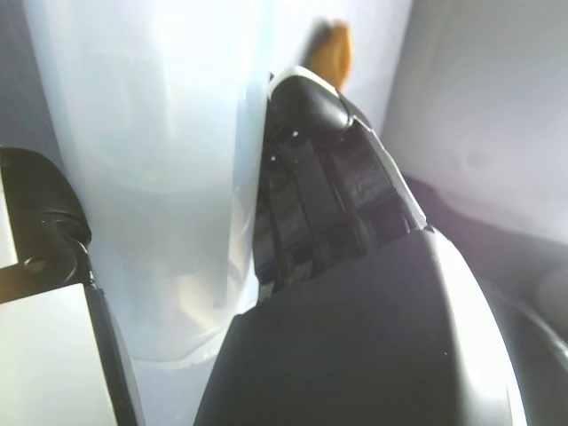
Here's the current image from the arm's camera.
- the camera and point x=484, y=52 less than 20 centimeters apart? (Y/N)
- N.
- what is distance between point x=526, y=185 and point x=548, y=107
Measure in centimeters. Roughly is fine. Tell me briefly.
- Between point x=526, y=185 and point x=548, y=107, the distance is 13 centimeters.
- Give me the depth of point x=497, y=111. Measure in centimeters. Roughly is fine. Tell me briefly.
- The distance between the lens and point x=497, y=111 is 43 centimeters.
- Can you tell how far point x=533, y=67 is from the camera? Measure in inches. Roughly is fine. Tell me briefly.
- The camera is separated from point x=533, y=67 by 15 inches.
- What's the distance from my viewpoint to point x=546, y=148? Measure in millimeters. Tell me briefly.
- Point x=546, y=148 appears at a camera distance of 433 millimeters.
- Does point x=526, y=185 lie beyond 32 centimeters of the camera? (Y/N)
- Y.
